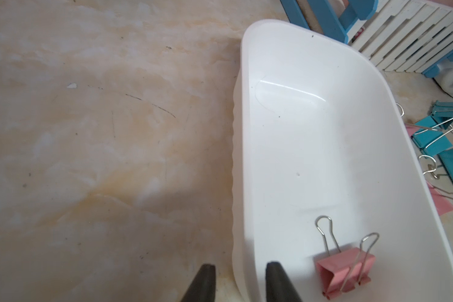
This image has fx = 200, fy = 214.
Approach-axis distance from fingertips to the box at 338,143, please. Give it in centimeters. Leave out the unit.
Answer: 16.3
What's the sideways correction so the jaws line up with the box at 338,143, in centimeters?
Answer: right: 12.1
